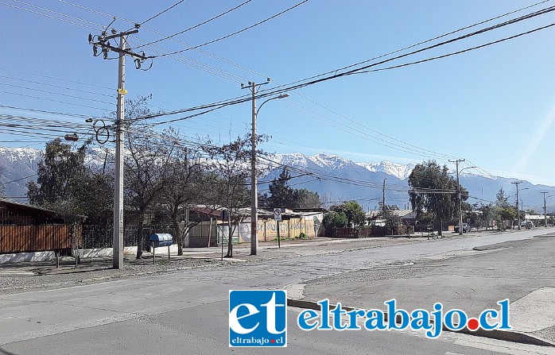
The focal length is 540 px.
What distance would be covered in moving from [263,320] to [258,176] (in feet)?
75.3

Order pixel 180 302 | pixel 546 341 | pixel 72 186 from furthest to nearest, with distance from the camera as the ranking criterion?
pixel 72 186 > pixel 180 302 > pixel 546 341

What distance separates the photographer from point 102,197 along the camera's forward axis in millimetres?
27188

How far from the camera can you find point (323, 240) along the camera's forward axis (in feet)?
188

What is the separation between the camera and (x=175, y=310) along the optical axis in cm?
1214

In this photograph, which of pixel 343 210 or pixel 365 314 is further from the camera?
pixel 343 210

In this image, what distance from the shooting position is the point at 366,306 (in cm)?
1211

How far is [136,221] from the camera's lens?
29.5 metres

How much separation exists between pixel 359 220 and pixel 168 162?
1862 inches

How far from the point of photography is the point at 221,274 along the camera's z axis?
2128cm

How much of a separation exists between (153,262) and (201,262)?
2.42 meters

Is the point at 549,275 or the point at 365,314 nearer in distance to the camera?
the point at 365,314

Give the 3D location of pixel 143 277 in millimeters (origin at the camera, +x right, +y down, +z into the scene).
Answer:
(-5213, 3898, 21000)

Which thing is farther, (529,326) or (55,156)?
(55,156)

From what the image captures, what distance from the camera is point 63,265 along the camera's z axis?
24953 mm

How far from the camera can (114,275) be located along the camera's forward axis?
2147 centimetres

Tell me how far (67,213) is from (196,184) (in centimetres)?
647

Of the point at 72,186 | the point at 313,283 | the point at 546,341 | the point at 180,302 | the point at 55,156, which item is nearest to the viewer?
the point at 546,341

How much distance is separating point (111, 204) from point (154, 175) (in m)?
2.93

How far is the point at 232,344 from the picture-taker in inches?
340

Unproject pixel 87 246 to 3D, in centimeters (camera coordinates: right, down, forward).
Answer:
(-1035, 378, 2947)

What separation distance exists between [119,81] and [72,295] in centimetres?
1176

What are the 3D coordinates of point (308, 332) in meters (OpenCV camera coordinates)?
(0.55, 2.79, 9.72)
